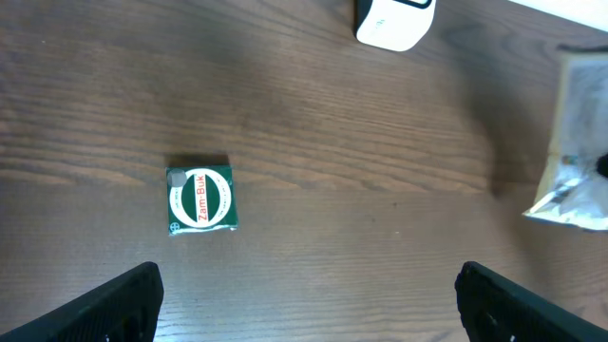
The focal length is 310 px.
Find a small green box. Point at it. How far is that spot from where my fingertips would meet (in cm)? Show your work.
Where the fingertips would meet: at (303, 280), depth: about 9.5 cm
Small green box: at (201, 199), depth: about 29.4 cm
Ahead = object depth - fingertip depth = 29.4 - 9.5 = 19.9 cm
Right of the fingertips: about -9.9 cm
Down from the fingertips: about -0.8 cm
Straight-line distance = sqrt(ahead^2 + right^2 + down^2) = sqrt(19.9^2 + (-9.9)^2 + (-0.8)^2) = 22.2 cm
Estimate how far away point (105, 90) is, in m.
0.303
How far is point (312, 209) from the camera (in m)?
0.356
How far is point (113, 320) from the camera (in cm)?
7.1
